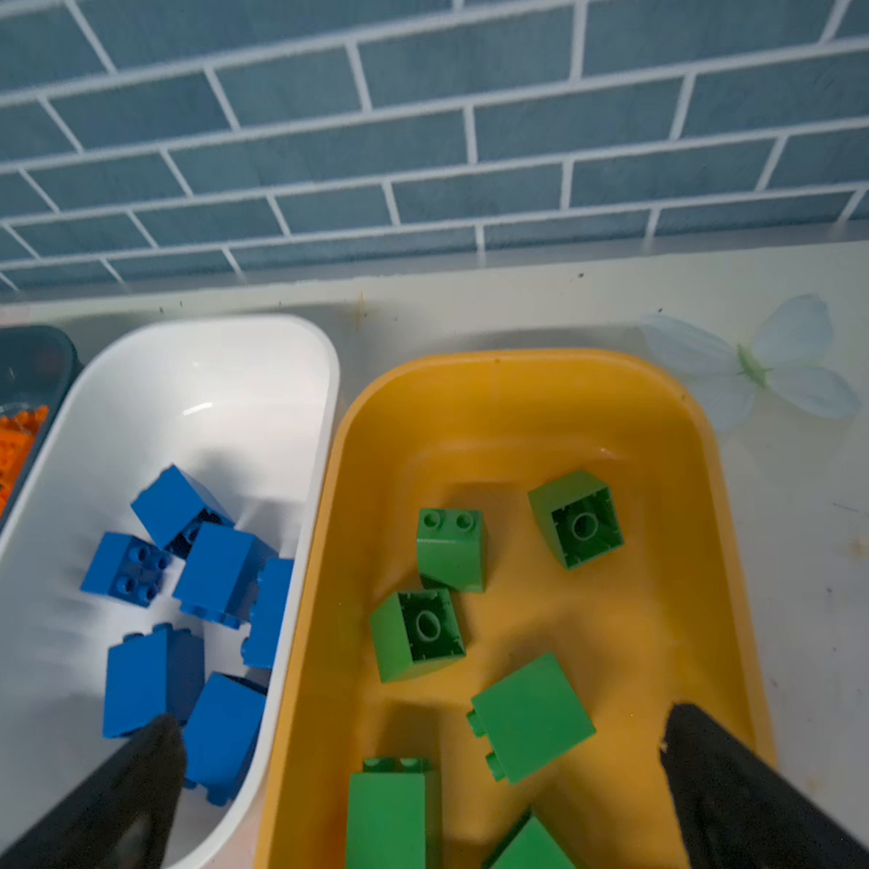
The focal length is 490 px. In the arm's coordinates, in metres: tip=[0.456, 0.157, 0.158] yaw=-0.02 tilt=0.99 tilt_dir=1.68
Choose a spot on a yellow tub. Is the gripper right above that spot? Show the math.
Yellow tub: at (502, 360)
Going straight down, the gripper lands at: (479, 740)
Error right in the picture ≈ 0.027 m
Error up in the picture ≈ 0.150 m
Picture right, in the arm's axes = (cos(yaw), sin(yaw)) = (cos(-0.02), sin(-0.02)) = (1.000, -0.020)
Picture up, in the arm's axes = (-sin(yaw), cos(yaw)) = (0.020, 1.000)
Move = error right × picture right + error up × picture up = 0.027 × (1.000, -0.020) + 0.150 × (0.020, 1.000) = (0.030, 0.149) m
Goal = tip + move = (0.456, 0.157) + (0.030, 0.149) = (0.486, 0.306) m
Length of the move = √(0.030² + 0.149²) = 0.152 m
Lined up (within 0.02 m)? 0.152 ≥ 0.02, so no
